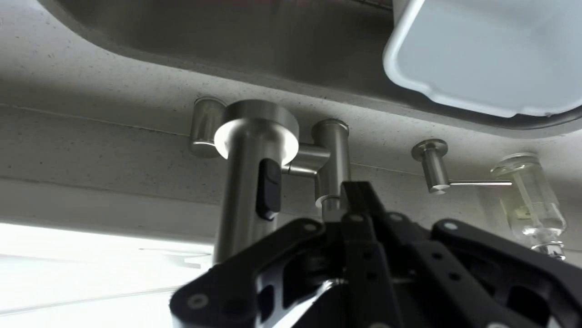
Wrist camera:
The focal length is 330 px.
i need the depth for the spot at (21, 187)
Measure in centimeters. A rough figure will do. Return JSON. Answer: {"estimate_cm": 38}
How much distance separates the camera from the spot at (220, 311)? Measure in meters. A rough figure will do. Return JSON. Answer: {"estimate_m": 0.08}
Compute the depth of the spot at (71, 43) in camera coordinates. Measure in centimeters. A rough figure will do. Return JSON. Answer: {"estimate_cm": 36}
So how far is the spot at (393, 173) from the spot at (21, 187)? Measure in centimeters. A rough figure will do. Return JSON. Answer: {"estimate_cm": 50}
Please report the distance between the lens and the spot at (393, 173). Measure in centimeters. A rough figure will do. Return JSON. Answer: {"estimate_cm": 55}
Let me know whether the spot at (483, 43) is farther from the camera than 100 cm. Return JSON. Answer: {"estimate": false}
